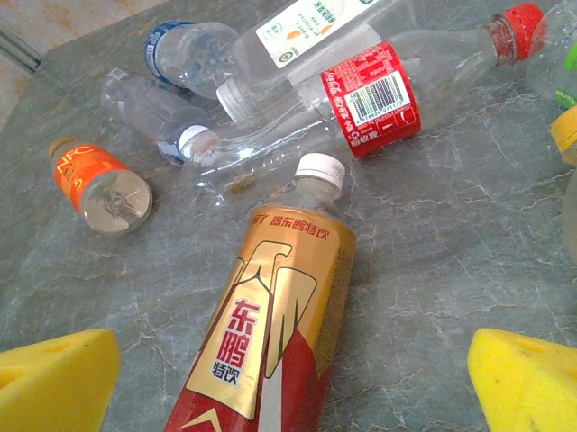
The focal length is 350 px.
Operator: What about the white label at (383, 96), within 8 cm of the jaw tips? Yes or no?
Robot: no
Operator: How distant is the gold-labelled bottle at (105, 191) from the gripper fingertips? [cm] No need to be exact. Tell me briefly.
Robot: Something like 26 cm.
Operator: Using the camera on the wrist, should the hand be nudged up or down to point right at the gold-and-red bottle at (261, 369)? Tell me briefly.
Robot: Down, in the camera frame.
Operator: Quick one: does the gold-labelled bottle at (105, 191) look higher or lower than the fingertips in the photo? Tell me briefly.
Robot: In the photo, the gold-labelled bottle at (105, 191) appears higher than the fingertips.
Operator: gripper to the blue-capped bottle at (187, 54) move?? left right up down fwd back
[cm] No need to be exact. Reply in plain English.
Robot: Looks like 9 cm to the left, 6 cm up and 25 cm forward.
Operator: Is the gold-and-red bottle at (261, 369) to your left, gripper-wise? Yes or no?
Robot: yes
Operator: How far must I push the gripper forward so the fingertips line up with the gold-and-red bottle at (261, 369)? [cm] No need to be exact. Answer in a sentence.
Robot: That'd be 4 cm.
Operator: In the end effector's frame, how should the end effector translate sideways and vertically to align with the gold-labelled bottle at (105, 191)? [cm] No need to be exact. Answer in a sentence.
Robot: In the gripper frame, pointing the fingers straight at the gold-labelled bottle at (105, 191) calls for a shift of 16 cm to the left and 4 cm down.
